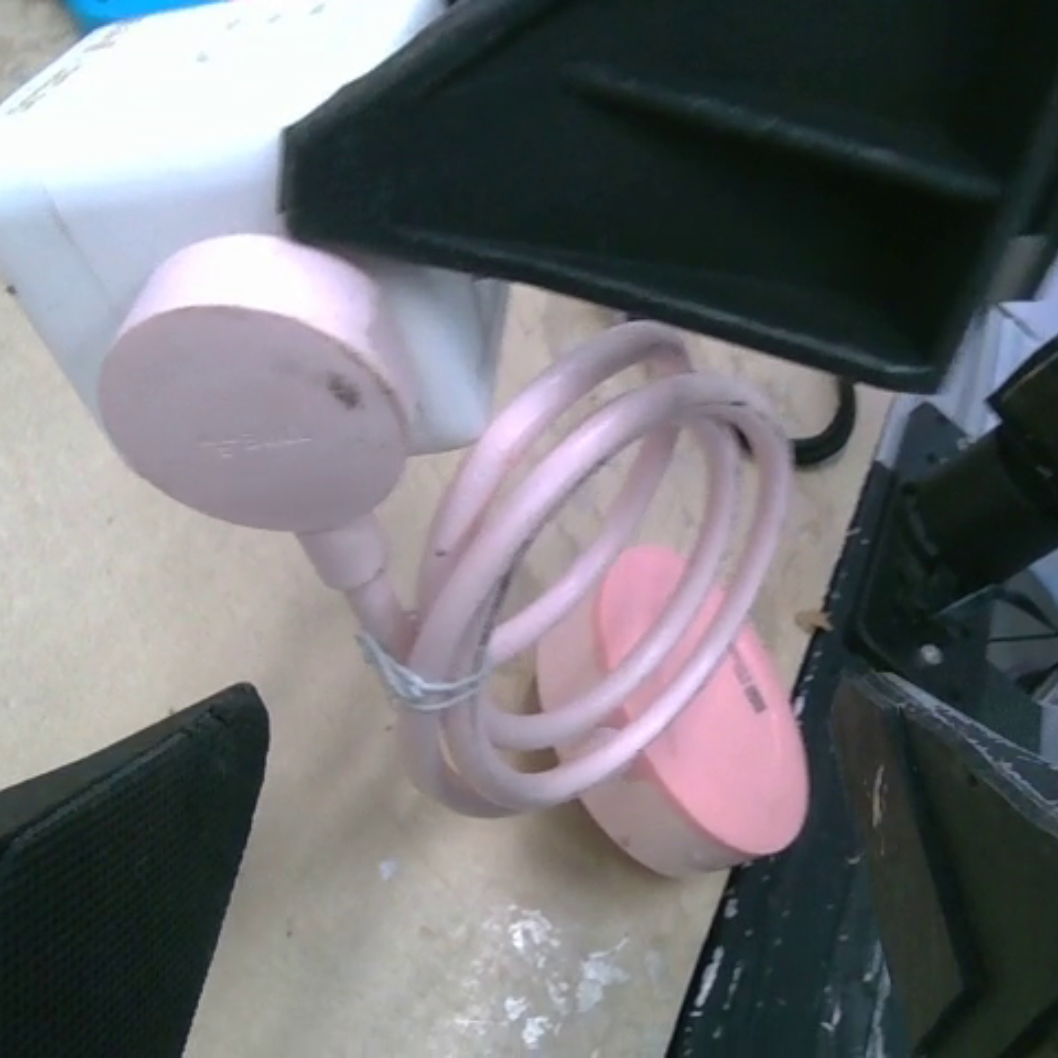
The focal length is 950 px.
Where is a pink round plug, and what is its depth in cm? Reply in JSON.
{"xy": [254, 395], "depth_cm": 11.0}
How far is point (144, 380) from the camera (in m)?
0.109
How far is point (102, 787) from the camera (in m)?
0.095
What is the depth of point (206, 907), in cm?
11.8
